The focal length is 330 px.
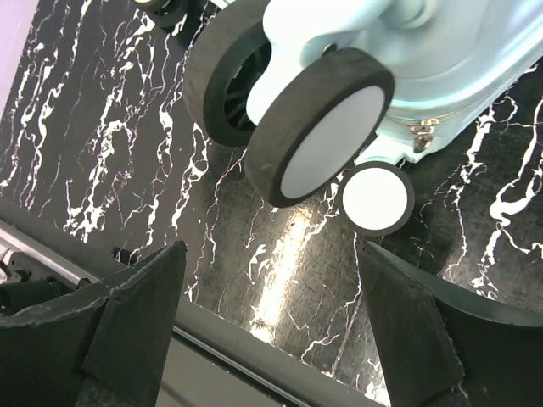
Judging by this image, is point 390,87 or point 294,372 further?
point 294,372

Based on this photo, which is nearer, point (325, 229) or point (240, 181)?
point (325, 229)

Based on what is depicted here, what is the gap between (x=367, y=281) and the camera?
13.9 centimetres

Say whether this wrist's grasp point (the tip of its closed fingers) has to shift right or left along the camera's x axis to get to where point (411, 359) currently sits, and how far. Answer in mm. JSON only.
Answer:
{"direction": "right", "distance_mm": 41}

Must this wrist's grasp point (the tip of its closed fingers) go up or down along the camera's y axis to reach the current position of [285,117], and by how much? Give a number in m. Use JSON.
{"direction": "up", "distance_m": 0.043}

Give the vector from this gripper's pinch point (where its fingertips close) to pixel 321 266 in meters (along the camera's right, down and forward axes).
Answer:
(0.043, 0.034, 0.149)

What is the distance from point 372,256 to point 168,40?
38.2 cm

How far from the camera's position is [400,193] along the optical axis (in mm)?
234

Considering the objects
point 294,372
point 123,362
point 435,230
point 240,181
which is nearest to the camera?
point 123,362

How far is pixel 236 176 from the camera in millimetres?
341

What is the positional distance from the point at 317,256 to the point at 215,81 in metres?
0.224

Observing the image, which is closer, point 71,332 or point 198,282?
point 71,332

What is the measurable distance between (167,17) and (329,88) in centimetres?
38.3

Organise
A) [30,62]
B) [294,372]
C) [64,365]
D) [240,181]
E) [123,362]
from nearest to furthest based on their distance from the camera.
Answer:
[64,365]
[123,362]
[294,372]
[240,181]
[30,62]

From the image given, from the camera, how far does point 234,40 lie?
9.4cm

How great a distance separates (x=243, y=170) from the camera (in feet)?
1.111

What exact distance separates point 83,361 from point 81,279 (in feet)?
1.289

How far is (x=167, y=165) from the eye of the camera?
377 mm

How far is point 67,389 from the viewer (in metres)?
0.067

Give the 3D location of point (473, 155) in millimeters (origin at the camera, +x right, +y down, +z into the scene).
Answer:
(158, -41, 261)

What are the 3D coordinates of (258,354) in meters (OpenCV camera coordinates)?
(-0.016, 0.139, 0.314)

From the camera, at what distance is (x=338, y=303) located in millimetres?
289

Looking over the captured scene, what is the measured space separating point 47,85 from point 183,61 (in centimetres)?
24.3

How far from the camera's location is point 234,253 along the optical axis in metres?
0.333

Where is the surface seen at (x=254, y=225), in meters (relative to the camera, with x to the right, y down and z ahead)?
(-0.020, 0.019, 0.328)

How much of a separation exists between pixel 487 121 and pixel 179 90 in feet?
1.020

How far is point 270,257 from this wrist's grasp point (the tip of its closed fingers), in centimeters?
17.1
